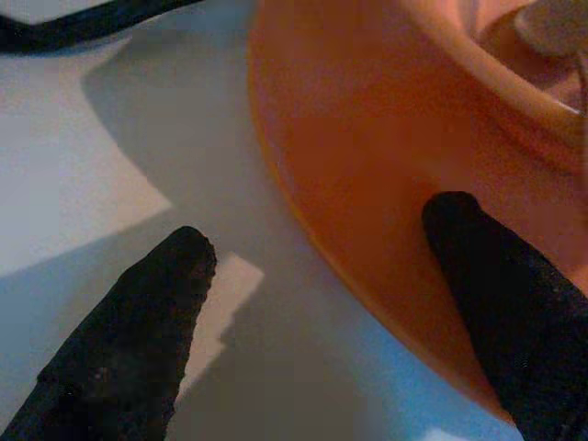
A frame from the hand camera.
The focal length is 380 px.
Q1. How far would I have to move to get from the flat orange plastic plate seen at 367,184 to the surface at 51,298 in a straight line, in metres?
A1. I get 0.090 metres.

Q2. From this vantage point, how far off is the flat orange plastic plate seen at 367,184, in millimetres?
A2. The flat orange plastic plate seen at 367,184 sits about 105 millimetres away.

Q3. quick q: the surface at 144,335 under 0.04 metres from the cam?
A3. No.

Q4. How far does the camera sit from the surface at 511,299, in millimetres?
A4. It's roughly 67 millimetres from the lens.

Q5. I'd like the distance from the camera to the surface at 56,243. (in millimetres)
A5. Roughly 106 millimetres from the viewpoint.

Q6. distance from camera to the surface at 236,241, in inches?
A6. The camera is 4.2 inches from the surface at 236,241.

